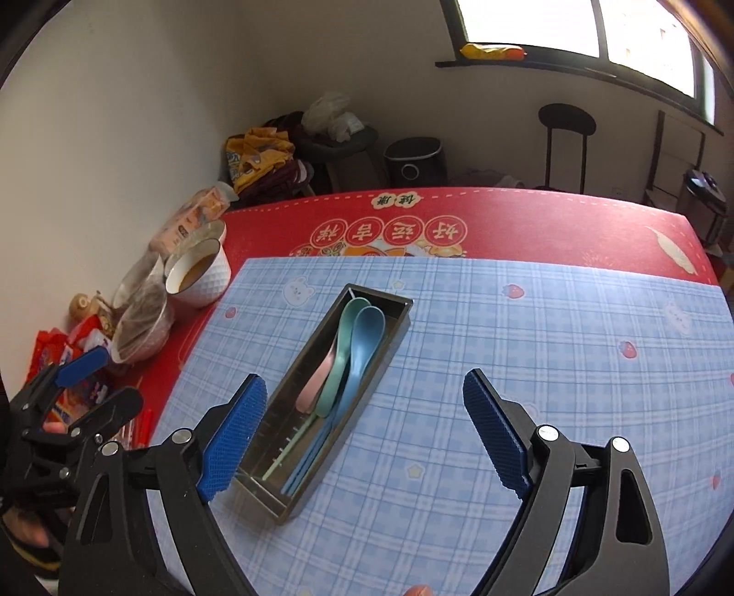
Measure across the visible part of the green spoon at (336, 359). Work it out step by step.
True span ≈ 14.9 cm
Endpoints: (316, 415), (360, 297)
Apparent span = √((360 - 316)² + (415 - 297)²) = 126 px
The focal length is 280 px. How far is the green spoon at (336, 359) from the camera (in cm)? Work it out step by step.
Distance = focal length · true span / apparent span = 280 · 14.9 / 126 = 33.1 cm
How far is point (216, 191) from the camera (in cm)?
73.5
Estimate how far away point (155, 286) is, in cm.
49.4
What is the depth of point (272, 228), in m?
0.611
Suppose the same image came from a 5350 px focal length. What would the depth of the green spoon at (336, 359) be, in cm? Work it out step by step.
Distance = focal length · true span / apparent span = 5350 · 14.9 / 126 = 632.7 cm
